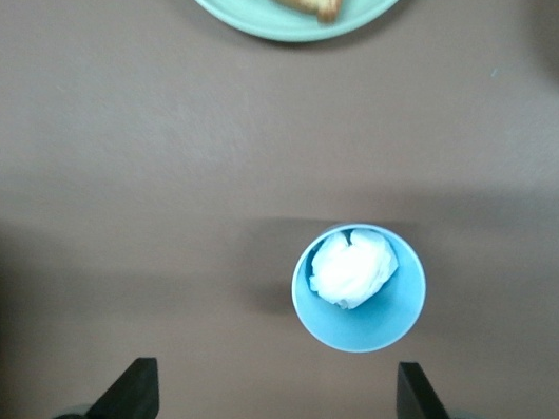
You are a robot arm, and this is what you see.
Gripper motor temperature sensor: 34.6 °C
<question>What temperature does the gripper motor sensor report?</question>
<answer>34.6 °C</answer>
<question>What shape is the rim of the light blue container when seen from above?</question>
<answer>The rim is round, like a circle.</answer>
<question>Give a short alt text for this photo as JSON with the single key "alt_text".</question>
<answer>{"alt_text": "Top-down view of a light blue cup holding a crumpled white item on a grey-brown surface, with part of a pale green plate at the top edge"}</answer>
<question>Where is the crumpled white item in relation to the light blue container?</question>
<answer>inside it</answer>
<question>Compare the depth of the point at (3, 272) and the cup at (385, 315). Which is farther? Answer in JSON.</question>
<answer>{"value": "point at (3, 272)"}</answer>
